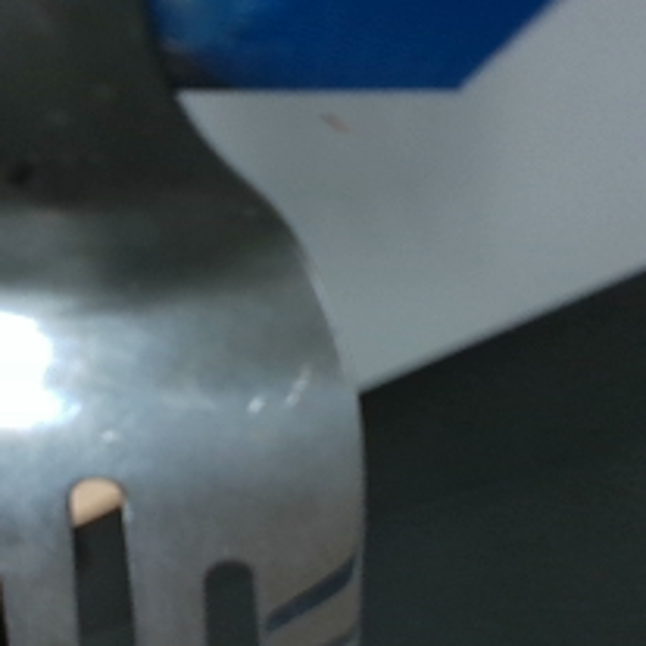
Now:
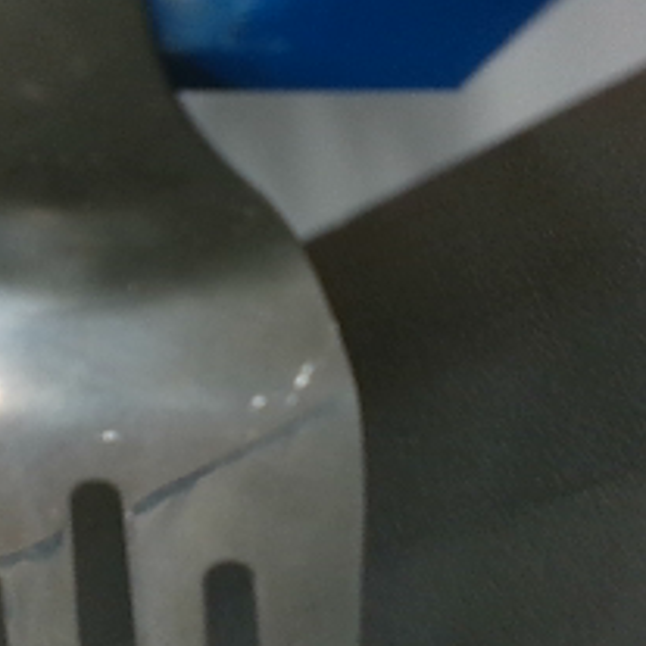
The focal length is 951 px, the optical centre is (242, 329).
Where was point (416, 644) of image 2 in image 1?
[565, 547]
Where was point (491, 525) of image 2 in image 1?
[616, 456]
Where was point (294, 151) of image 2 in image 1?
[564, 253]
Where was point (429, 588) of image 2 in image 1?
[570, 505]
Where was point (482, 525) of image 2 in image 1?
[609, 456]
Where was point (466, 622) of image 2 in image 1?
[603, 530]
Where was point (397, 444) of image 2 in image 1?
[533, 393]
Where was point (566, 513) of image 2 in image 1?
out of view
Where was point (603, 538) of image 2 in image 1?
out of view
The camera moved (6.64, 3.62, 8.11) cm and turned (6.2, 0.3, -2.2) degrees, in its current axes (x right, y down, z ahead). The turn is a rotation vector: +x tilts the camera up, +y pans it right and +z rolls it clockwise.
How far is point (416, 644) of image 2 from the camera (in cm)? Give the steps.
In image 1: (565, 547)
Lens distortion: small
With the camera's turn undone = (565, 547) rotated by (-6.2, -0.3, 2.2) degrees = (559, 671)
Disparity in x = 559 − 416 = 143 px
Pixels from centre = 559 − 242 = 317 px
Depth = (focal length × move right − pixels from centre × move ahead) ÷ disparity = (951 × 6.64 − 317 × 8.11) ÷ 143 = (6314.64 − 2570.87) ÷ 143 = 3743.77 ÷ 143 = 26.2 cm
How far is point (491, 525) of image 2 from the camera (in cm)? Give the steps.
In image 1: (616, 456)
Lens distortion: small
With the camera's turn undone = (616, 456) rotated by (-6.2, -0.3, 2.2) degrees = (611, 577)
Disparity in x = 611 − 491 = 120 px
Pixels from centre = 611 − 242 = 369 px
Depth = (focal length × move right − pixels from centre × move ahead) ÷ disparity = (951 × 6.64 − 369 × 8.11) ÷ 120 = (6314.64 − 2992.59) ÷ 120 = 3322.05 ÷ 120 = 27.7 cm
